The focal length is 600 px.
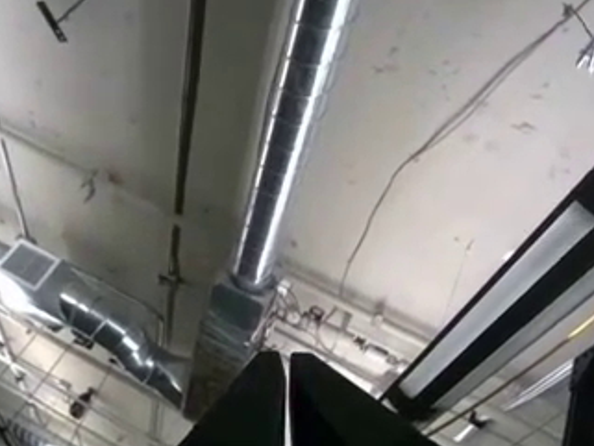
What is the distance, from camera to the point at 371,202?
2703mm

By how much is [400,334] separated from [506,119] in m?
1.373

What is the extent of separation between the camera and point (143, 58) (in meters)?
2.613

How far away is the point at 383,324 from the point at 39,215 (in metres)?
2.232

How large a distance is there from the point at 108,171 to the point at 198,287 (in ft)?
3.022

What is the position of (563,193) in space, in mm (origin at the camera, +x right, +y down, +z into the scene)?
(989, -105, 2374)

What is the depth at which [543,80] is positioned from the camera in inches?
83.33

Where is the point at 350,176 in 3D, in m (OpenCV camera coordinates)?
(0.221, -0.194, 2.647)

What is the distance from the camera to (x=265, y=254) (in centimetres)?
275.8

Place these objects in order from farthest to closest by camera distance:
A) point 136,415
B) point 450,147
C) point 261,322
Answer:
point 136,415, point 261,322, point 450,147

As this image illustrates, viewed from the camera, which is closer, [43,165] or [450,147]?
[450,147]

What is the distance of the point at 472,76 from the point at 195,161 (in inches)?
52.96

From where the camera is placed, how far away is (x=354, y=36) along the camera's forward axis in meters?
2.218

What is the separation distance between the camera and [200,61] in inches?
99.67

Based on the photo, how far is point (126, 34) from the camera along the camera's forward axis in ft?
8.406

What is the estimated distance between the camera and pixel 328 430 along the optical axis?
7.5 centimetres

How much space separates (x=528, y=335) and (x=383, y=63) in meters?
1.071

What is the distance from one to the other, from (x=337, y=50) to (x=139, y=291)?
8.099ft

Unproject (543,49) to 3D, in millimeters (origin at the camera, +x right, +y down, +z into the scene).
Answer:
(775, -549, 2049)

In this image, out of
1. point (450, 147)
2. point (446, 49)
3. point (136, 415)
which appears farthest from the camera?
point (136, 415)

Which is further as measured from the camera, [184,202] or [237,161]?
[184,202]

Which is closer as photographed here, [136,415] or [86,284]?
[86,284]

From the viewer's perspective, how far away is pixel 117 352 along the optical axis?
13.602ft
